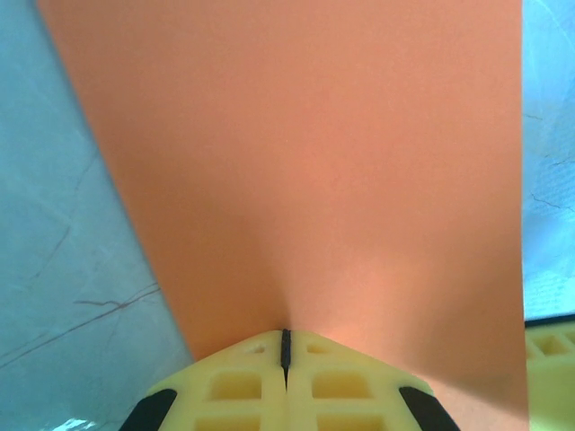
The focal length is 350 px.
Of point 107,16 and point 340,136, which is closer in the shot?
point 107,16

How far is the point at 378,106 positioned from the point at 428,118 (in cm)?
2.0

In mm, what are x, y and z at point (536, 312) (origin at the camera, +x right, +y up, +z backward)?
(167, -63, -229)

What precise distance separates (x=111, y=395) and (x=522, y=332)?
13.5 centimetres

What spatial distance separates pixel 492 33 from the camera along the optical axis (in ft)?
0.323

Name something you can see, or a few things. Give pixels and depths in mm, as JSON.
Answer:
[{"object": "paper", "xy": [305, 162], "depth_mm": 77}]

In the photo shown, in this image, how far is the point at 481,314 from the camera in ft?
0.451

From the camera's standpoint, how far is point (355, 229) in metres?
0.094

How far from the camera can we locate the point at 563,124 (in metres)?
0.149

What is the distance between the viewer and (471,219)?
128 millimetres

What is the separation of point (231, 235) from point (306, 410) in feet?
0.114

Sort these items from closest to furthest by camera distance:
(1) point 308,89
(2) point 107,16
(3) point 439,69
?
(2) point 107,16, (1) point 308,89, (3) point 439,69

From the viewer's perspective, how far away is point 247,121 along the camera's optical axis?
0.215ft

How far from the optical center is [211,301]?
0.075 metres

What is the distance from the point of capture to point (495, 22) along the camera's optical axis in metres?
0.098

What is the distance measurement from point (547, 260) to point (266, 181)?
0.209 m

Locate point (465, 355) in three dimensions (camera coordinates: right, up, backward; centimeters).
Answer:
(7.0, -5.3, -13.3)

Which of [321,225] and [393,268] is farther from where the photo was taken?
[393,268]
